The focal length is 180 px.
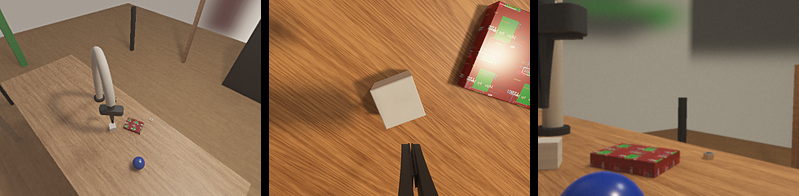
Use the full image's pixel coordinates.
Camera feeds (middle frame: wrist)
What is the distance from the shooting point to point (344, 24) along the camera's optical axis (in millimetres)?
206

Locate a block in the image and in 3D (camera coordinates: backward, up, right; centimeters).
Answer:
[397,99], at (-18.5, -0.2, -0.2)

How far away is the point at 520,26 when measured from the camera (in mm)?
188

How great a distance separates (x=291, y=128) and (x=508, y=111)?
282mm

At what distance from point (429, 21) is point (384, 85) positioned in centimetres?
9.2

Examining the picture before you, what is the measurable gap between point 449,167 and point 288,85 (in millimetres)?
237

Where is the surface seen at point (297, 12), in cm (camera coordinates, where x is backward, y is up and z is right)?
(-20.2, 9.4, -11.2)

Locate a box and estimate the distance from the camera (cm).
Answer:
(500, 56), 19.6 cm

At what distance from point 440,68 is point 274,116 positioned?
0.713 feet

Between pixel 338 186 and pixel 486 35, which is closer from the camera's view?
pixel 486 35

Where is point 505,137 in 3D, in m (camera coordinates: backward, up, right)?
(-0.249, -0.054, 0.144)

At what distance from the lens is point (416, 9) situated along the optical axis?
20.3 cm

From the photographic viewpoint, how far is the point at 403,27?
208mm

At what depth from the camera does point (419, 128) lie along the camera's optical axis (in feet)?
0.795

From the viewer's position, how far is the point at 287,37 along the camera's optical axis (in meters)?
0.208

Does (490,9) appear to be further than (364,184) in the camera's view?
No

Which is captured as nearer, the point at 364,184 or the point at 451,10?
the point at 451,10

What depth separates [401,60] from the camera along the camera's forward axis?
0.218m

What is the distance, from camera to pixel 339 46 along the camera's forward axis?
21.2cm
